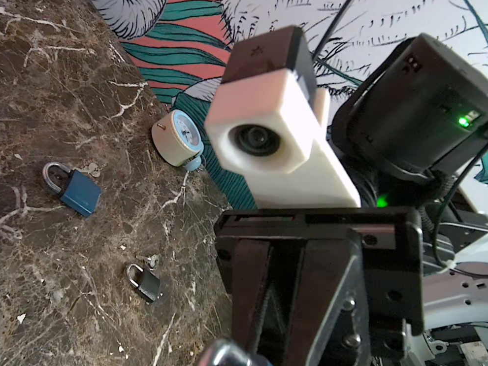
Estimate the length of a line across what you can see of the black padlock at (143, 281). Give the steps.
Physical size: about 5.5 cm
Endpoints: (128, 265), (159, 297)
Size in pixels = sqrt((159 - 128)^2 + (297 - 265)^2) = 45 px
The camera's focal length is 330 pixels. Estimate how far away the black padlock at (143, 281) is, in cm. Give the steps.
Distance = focal length * physical size / size in pixels = 330 * 5.5 / 45 = 40.3 cm
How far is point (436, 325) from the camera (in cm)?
39.2
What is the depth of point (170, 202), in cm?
55.4
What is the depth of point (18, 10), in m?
0.469
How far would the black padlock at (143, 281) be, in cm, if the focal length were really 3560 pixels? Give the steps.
Distance = focal length * physical size / size in pixels = 3560 * 5.5 / 45 = 435.1 cm
